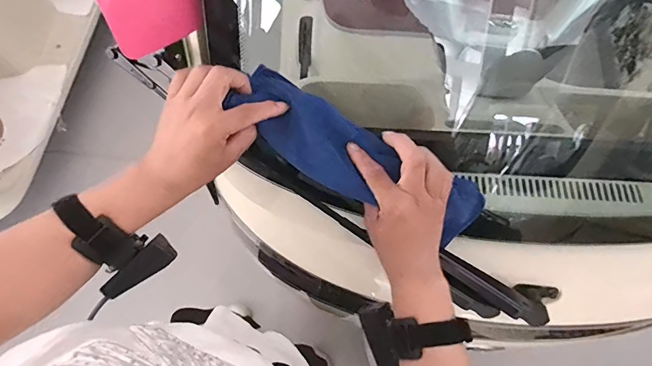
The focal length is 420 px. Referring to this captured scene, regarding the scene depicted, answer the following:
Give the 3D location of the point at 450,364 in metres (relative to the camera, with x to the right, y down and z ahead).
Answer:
(0.111, 0.162, 0.374)

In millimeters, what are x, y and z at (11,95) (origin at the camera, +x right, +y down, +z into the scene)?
(-1066, -298, 1424)

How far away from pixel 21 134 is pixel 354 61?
110.2 cm

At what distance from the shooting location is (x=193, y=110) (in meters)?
0.375

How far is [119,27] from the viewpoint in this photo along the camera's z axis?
38.0cm

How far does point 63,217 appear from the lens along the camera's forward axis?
0.370m

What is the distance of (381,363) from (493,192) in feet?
0.780

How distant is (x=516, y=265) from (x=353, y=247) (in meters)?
0.242

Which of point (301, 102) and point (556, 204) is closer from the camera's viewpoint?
point (301, 102)

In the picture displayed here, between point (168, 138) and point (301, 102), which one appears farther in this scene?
point (301, 102)

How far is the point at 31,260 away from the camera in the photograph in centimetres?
34.5

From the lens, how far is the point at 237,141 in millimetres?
409

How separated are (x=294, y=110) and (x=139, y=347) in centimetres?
24.9

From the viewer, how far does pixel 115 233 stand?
0.374 meters

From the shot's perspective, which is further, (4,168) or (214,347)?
(4,168)

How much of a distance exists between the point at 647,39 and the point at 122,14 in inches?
77.21

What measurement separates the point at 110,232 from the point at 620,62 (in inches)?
81.75

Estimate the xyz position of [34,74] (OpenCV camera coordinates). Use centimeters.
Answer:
(-100.0, -37.2, 144.0)

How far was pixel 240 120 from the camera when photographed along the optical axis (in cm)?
38.5

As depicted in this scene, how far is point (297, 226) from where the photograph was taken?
651 mm

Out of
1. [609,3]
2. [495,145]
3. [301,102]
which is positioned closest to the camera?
[301,102]

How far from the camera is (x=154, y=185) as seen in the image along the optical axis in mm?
385

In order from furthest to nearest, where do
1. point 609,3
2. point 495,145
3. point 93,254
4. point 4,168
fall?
1. point 4,168
2. point 495,145
3. point 609,3
4. point 93,254
